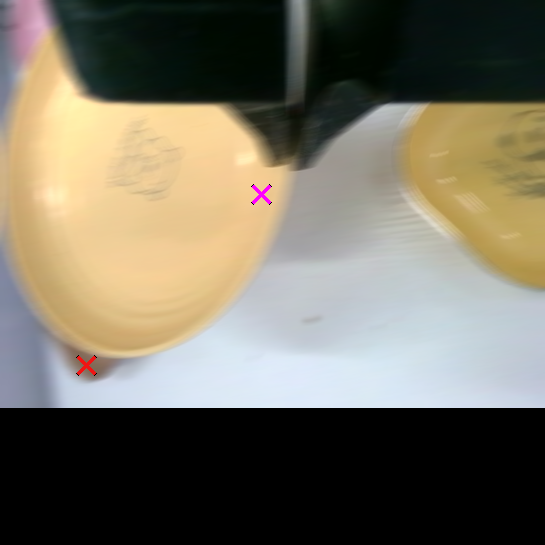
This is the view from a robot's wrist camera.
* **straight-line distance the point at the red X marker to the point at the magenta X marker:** 14.7 inches
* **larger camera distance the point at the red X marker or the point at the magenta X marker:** The point at the red X marker
